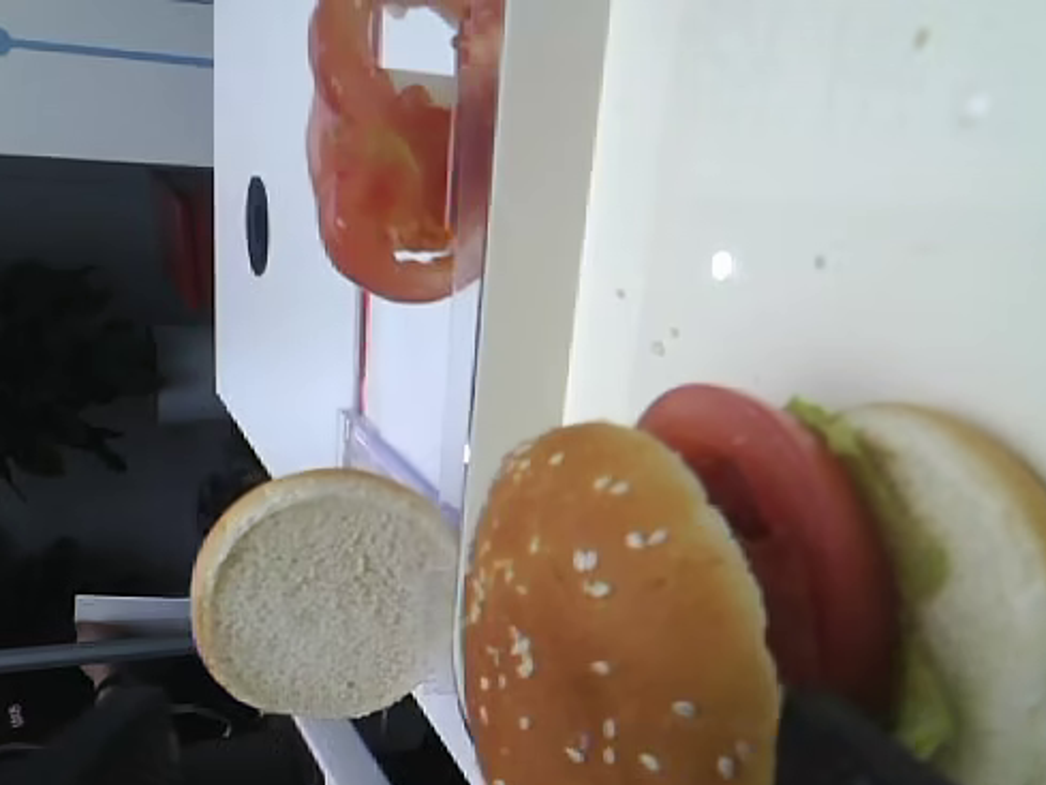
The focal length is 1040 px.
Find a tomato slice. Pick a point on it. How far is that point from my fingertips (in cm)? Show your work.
Where the fingertips would meet: pixel (474, 770), depth ≈ 11.9 cm
Tomato slice: pixel (771, 535), depth ≈ 15.7 cm
Forward = object depth - fingertip depth = 15.7 - 11.9 = 3.8 cm
Right of the fingertips ≈ 4.4 cm
Down from the fingertips ≈ -2.5 cm
Total distance = sqrt(forward^2 + right^2 + down^2) = sqrt(3.8^2 + 4.4^2 + (-2.5)^2) = 6.3 cm
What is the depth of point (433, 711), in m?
0.409
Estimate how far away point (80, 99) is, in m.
1.267
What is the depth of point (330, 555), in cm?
33.4
